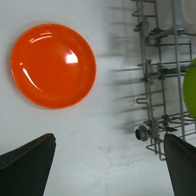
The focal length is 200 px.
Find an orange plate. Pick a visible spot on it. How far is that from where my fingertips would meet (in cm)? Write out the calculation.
Where the fingertips would meet: pixel (107, 137), depth ~ 14.9 cm
Orange plate: pixel (53, 65), depth ~ 36.5 cm
Ahead = object depth - fingertip depth = 36.5 - 14.9 = 21.6 cm
Right of the fingertips ~ -10.9 cm
Down from the fingertips ~ -11.0 cm
Total distance = sqrt(ahead**2 + right**2 + down**2) = sqrt(21.6**2 + (-10.9)**2 + (-11.0)**2) = 26.6 cm
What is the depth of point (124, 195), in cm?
47.0
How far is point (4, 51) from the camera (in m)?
0.336
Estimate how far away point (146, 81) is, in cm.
44.6
